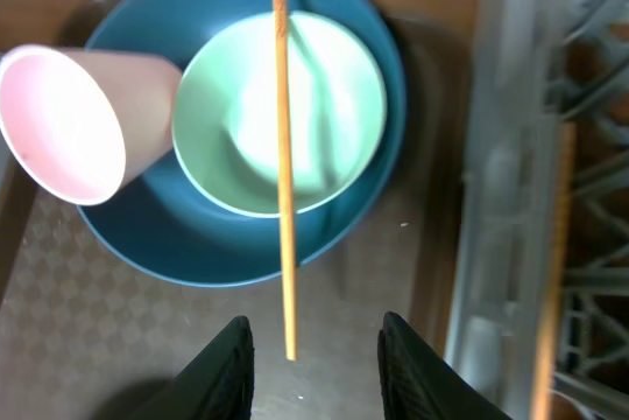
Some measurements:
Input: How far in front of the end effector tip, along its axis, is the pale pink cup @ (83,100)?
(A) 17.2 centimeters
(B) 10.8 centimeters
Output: B
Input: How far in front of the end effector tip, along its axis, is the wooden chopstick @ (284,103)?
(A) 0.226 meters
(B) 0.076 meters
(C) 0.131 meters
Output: C
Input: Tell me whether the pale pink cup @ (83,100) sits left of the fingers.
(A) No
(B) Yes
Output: B
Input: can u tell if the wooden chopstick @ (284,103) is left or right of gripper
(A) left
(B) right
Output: A
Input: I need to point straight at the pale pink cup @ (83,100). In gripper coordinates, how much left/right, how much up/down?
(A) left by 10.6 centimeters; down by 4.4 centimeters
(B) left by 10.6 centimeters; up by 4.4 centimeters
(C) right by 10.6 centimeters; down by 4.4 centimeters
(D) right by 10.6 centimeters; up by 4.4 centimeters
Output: B
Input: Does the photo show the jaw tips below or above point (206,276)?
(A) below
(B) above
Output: A
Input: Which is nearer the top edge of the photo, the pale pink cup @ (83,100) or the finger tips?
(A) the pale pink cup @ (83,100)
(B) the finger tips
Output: A
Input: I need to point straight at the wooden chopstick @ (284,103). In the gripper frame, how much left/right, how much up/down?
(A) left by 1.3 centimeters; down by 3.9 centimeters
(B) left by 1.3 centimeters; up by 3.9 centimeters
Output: B
